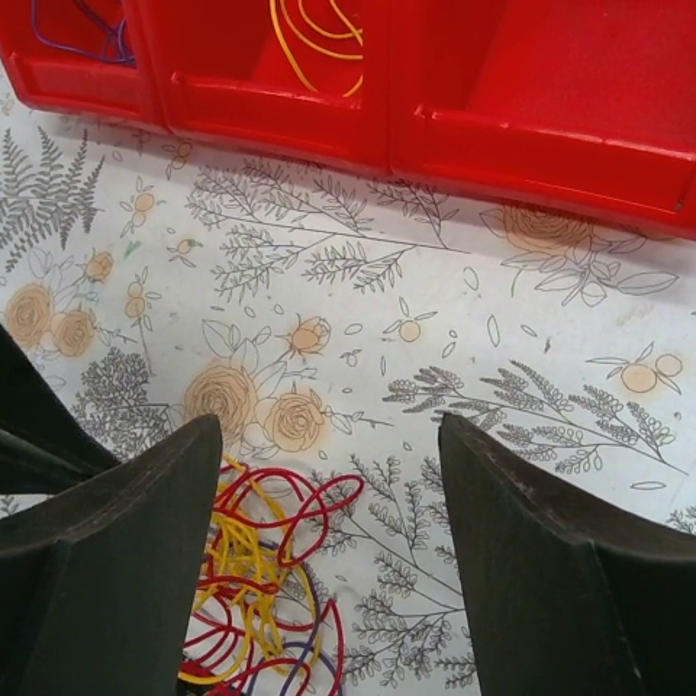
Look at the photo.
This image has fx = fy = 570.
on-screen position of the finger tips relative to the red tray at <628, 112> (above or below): below
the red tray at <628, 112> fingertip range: 0.183 metres
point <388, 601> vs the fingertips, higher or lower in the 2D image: lower
